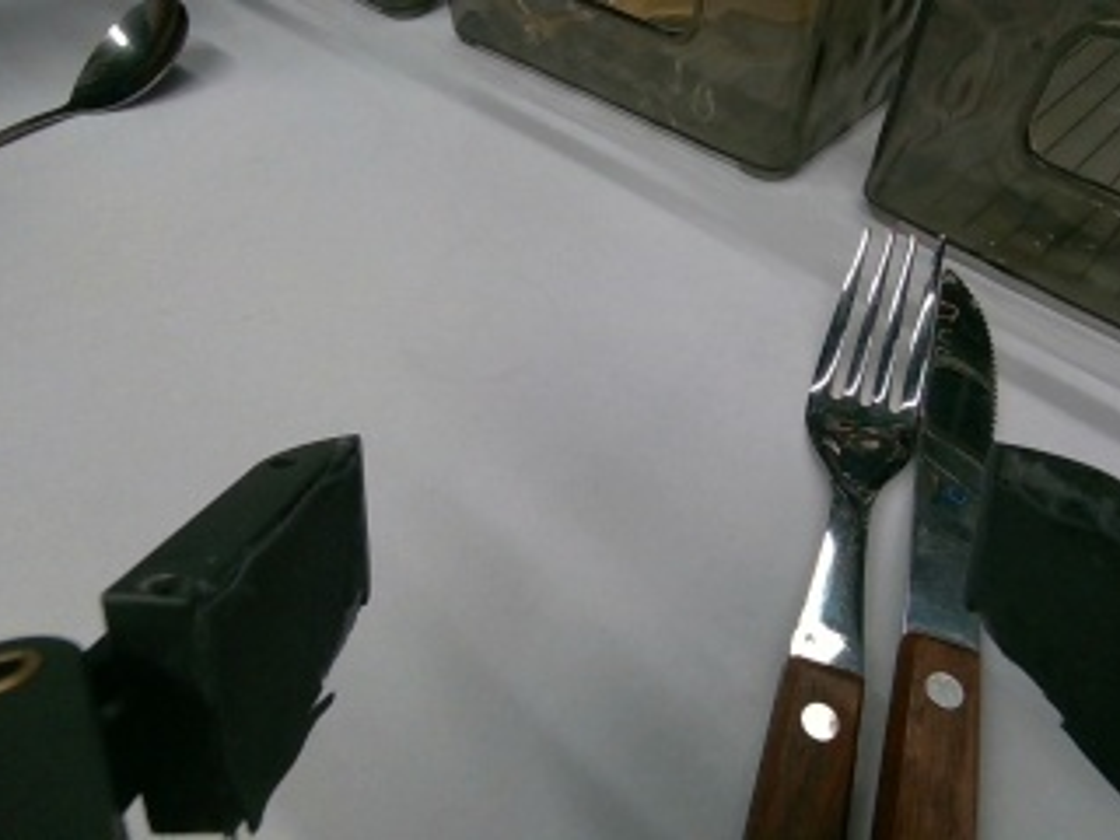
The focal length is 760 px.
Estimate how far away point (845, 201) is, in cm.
21.7
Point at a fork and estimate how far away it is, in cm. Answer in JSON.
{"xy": [862, 411], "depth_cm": 16.7}
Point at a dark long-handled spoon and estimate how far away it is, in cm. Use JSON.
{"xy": [134, 54], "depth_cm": 25.6}
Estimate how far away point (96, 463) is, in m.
0.17
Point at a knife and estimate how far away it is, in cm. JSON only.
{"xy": [929, 761], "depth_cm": 11.6}
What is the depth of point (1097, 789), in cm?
12.0
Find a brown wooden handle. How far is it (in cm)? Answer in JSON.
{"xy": [806, 778], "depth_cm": 11.5}
